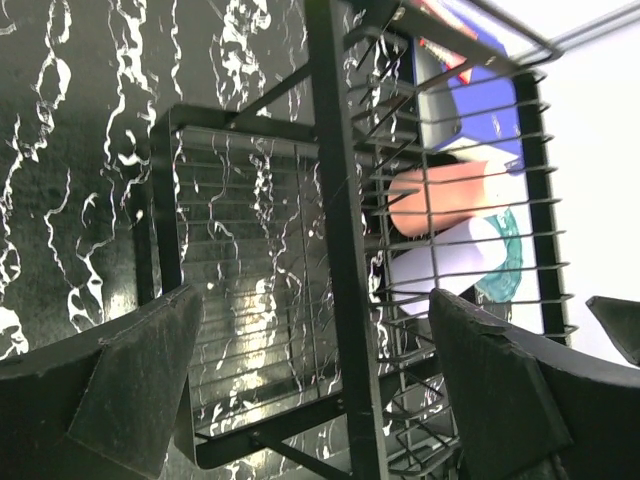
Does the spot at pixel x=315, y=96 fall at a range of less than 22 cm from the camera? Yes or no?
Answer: yes
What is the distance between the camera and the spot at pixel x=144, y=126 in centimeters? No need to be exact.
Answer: 34 cm
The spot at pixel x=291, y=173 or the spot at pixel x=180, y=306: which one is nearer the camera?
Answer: the spot at pixel x=180, y=306
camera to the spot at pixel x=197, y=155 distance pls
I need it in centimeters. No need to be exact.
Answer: 37 cm
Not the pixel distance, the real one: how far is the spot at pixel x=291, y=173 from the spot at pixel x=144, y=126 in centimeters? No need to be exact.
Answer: 16 cm
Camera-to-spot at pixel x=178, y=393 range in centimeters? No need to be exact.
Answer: 12 cm
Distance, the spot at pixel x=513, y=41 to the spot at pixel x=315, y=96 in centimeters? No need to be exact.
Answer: 85 cm
